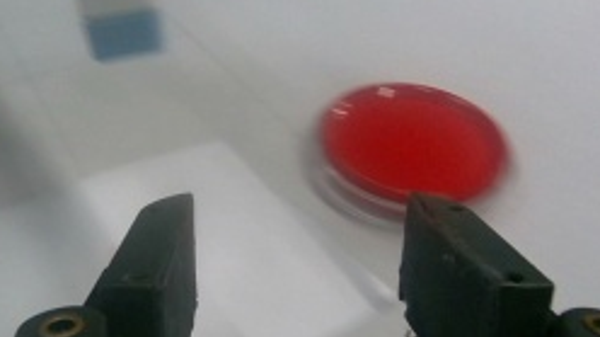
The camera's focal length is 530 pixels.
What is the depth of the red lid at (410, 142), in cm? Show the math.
Actual span ≈ 7.2 cm
Edge pixels: (325, 145), (502, 139)
Span in pixels = √((502 - 325)² + (145 - 139)²) = 177 px
Depth = focal length · actual span / span in pixels = 530 · 7.2 / 177 = 21.6 cm
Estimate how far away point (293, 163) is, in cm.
22.3
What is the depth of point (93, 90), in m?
0.261
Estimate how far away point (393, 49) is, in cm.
29.1
